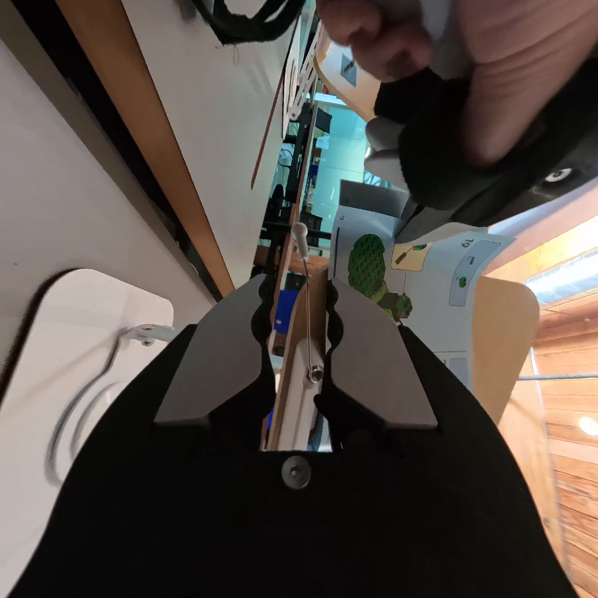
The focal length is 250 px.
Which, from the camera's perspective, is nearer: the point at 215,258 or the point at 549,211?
the point at 215,258

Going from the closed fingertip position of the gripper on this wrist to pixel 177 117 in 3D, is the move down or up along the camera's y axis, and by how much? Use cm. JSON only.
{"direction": "up", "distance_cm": 10.9}

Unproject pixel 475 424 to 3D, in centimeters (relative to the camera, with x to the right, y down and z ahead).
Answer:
(4.4, 3.1, 6.2)

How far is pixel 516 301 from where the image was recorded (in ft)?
0.68

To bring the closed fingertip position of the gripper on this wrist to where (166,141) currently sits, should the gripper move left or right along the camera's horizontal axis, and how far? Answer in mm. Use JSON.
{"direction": "left", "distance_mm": 90}

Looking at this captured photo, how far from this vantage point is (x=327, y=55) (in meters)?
0.48

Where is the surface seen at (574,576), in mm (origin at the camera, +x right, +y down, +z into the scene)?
(2188, 2205, 1990)

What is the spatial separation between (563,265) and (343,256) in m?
2.36

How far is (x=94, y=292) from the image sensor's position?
0.586 ft

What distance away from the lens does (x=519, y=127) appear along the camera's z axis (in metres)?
0.07

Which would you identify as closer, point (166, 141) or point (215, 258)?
point (166, 141)

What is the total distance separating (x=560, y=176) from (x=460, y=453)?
88mm

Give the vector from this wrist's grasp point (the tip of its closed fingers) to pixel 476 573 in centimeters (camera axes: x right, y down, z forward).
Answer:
(2.7, 5.2, -10.5)

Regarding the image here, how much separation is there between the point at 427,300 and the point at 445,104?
0.12 m

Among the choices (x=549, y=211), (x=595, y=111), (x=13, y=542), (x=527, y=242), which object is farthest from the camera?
(x=527, y=242)

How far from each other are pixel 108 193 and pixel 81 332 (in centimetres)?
9.9

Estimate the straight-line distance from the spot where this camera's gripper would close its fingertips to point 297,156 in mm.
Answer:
2405

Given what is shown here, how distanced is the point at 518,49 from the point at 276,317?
5.630 ft

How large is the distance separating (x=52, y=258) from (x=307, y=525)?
7.54 inches

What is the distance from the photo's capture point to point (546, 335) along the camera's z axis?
99.45 inches

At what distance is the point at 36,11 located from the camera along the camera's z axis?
4.65 inches

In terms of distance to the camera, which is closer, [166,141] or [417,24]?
[417,24]

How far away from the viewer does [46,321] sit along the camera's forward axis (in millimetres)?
147

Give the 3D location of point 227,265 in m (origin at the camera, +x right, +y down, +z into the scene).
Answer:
(-0.099, -0.046, 0.348)

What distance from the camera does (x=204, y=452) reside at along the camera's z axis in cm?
6.1

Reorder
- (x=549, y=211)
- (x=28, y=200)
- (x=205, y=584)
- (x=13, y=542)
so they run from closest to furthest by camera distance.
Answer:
1. (x=205, y=584)
2. (x=28, y=200)
3. (x=13, y=542)
4. (x=549, y=211)

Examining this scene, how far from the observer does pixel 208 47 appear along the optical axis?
0.19 metres
